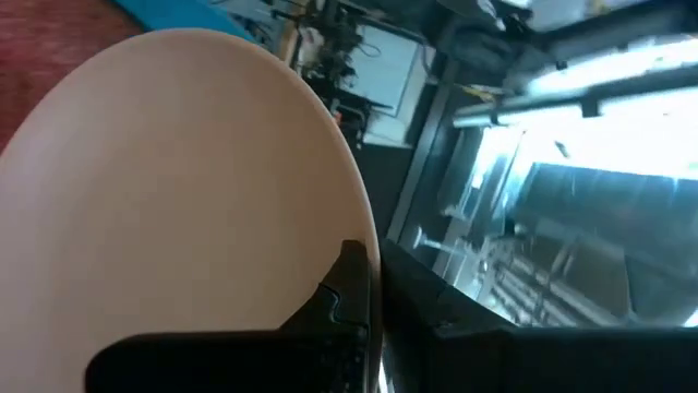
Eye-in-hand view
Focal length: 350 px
Q1. I want to know how far the surface at column 80, row 109 is from the camera. [m] Leave out the unit.
A1. 0.14

Q2. The surface at column 237, row 157 is it farther from camera than the surface at column 424, row 236? True or false?
A2. False

Q3. How far away does the surface at column 673, row 186 sit from the point where this was shot in m? Leave out the unit.
A3. 1.59

Q4. Relative to the camera, is the surface at column 560, row 319 farther off than the surface at column 600, row 165? True or false?
A4. True

Q5. what is distance of the surface at column 283, row 245 to the camera
[m] Leave out the unit.
A5. 0.13

Q6. Measure the straight-line distance from the surface at column 673, row 186 to the surface at column 283, row 245. [m] Leave out the unit.
A6. 2.09

